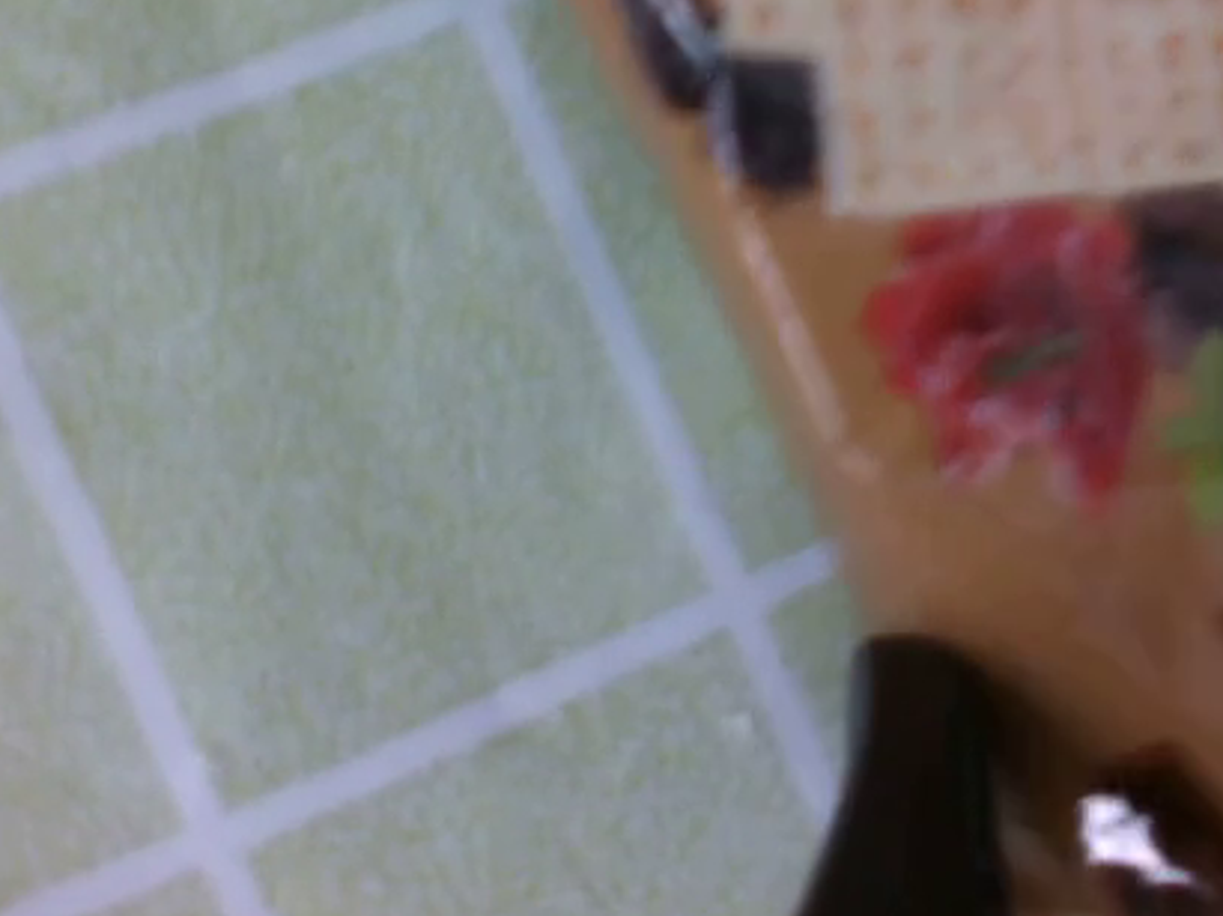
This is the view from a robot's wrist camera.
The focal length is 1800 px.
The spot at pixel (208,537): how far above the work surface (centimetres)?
approximately 0.0 centimeters

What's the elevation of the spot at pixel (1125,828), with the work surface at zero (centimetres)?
approximately 2.0 centimeters

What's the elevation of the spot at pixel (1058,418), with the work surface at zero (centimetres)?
approximately 1.9 centimeters

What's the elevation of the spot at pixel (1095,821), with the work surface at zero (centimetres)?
approximately 1.9 centimeters

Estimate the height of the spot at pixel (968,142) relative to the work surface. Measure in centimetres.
approximately 1.8 centimeters

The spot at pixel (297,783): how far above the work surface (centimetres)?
approximately 0.0 centimeters

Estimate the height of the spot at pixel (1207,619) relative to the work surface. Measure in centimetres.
approximately 2.0 centimeters

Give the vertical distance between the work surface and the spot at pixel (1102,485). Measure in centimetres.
approximately 1.9 centimeters

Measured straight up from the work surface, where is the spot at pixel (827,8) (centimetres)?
approximately 1.8 centimeters

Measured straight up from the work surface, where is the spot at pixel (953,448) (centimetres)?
approximately 1.8 centimeters

